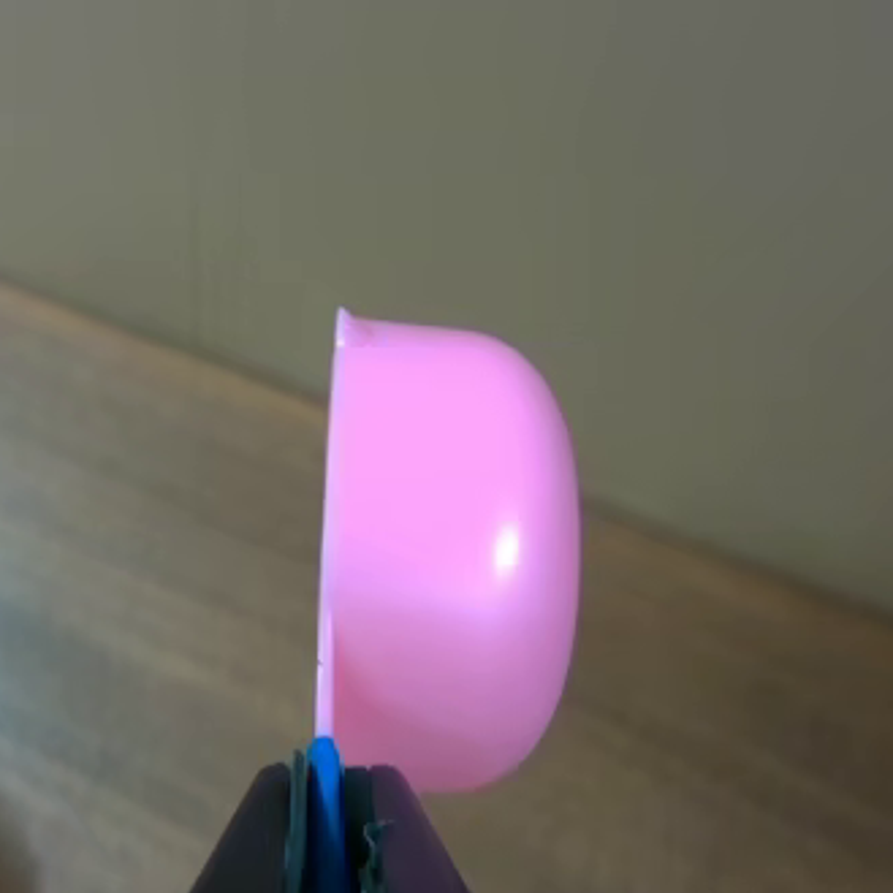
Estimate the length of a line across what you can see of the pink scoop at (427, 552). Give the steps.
Real size ≈ 3.5 cm
Opposite edges: (325, 547), (577, 561)
Size in the image = sqrt((577 - 325)^2 + (561 - 547)^2) = 252 px
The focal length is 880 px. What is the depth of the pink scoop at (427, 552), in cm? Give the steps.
Distance = focal length * real size / size in the image = 880 * 3.5 / 252 = 12.2 cm
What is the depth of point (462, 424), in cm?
12.2
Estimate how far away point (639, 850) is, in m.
0.36
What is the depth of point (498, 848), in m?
0.36
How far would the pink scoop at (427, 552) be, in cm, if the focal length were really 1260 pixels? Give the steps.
Distance = focal length * real size / size in the image = 1260 * 3.5 / 252 = 17.5 cm
